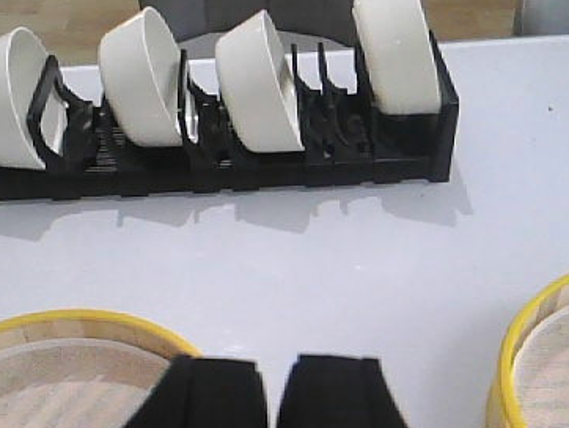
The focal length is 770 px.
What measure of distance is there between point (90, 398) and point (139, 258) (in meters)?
0.151

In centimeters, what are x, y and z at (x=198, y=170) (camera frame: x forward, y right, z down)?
(63.6, -7.1, -3.6)

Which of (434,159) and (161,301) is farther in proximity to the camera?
(434,159)

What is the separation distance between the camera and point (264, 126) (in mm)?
606

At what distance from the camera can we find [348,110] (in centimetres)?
69.7

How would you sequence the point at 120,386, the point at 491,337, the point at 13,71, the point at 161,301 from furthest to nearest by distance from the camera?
the point at 13,71
the point at 161,301
the point at 491,337
the point at 120,386

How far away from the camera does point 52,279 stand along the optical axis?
0.577 meters

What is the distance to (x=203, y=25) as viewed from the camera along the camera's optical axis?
147.7 centimetres

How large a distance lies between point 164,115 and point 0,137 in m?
0.128

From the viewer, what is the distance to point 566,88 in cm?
75.5

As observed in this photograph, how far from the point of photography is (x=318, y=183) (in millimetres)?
648

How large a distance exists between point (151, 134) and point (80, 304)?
0.493ft

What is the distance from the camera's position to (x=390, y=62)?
59.5 centimetres

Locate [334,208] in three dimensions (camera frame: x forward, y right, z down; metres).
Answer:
(0.632, 0.041, -0.004)

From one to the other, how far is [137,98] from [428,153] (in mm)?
241

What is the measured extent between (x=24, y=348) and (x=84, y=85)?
36.6 centimetres

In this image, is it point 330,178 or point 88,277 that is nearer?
point 88,277

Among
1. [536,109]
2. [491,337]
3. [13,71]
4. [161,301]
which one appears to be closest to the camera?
[491,337]

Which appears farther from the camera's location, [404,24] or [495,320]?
[404,24]

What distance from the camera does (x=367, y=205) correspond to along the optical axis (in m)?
0.633

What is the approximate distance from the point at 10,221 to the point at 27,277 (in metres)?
0.072

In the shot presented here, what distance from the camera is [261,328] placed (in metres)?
0.537

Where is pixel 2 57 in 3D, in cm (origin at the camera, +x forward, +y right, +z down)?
(59.9, -21.8, -12.1)
